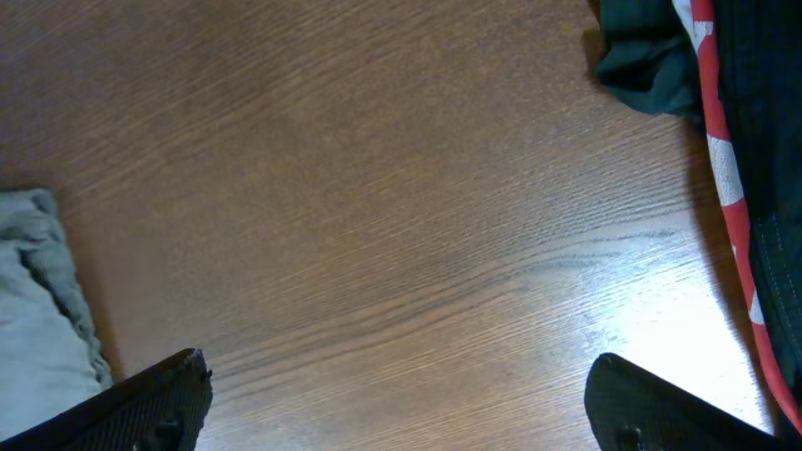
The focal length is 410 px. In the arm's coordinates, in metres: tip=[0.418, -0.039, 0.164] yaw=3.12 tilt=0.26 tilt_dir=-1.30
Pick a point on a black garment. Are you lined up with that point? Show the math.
Black garment: pixel (758, 24)
Going straight down, the gripper lands at: (419, 229)
Offset right in the picture ~ 0.162 m
Offset up in the picture ~ 0.111 m
Picture right, in the arm's axes = (cos(yaw), sin(yaw)) = (cos(3.12), sin(3.12)) = (-1.000, 0.022)
Picture up, in the arm's axes = (-sin(yaw), cos(yaw)) = (-0.022, -1.000)
Move = offset right * picture right + offset up * picture up = 0.162 * (-1.000, 0.022) + 0.111 * (-0.022, -1.000) = (-0.164, -0.107) m
Goal = tip + move = (0.418, -0.039) + (-0.164, -0.107) = (0.254, -0.146) m
Distance to move = sqrt((-0.164)**2 + (-0.107)**2) = 0.196 m
Lined up (within 0.02 m)? 0.196 >= 0.02, so no
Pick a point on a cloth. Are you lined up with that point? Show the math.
Cloth: pixel (647, 70)
Going straight down, the gripper lands at: (419, 229)
Offset right in the picture ~ 0.126 m
Offset up in the picture ~ 0.095 m
Picture right, in the arm's axes = (cos(yaw), sin(yaw)) = (cos(3.12), sin(3.12)) = (-1.000, 0.022)
Picture up, in the arm's axes = (-sin(yaw), cos(yaw)) = (-0.022, -1.000)
Move = offset right * picture right + offset up * picture up = 0.126 * (-1.000, 0.022) + 0.095 * (-0.022, -1.000) = (-0.128, -0.092) m
Goal = tip + move = (0.418, -0.039) + (-0.128, -0.092) = (0.290, -0.131) m
Distance to move = sqrt((-0.128)**2 + (-0.092)**2) = 0.158 m
Lined up (within 0.02 m)? 0.158 >= 0.02, so no
